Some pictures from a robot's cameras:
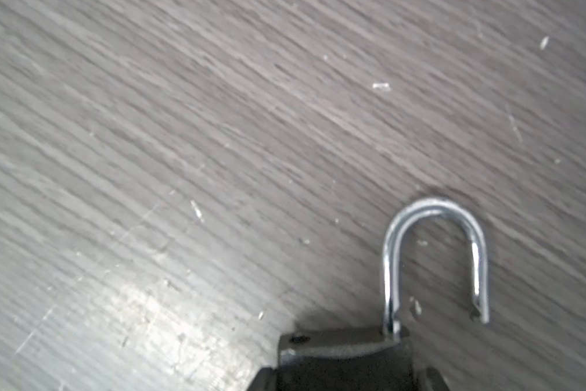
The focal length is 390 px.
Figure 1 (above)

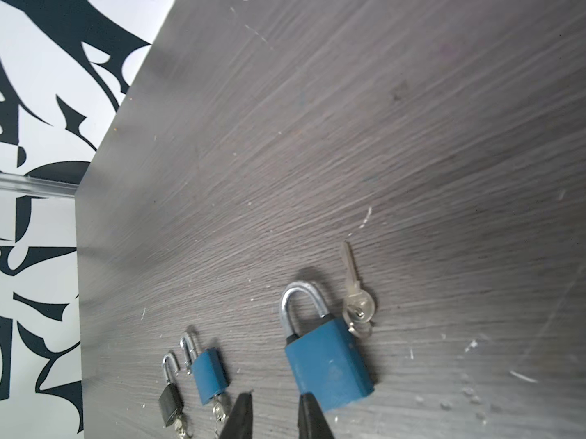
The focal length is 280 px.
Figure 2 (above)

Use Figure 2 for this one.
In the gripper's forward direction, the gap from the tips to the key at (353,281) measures 7 cm.
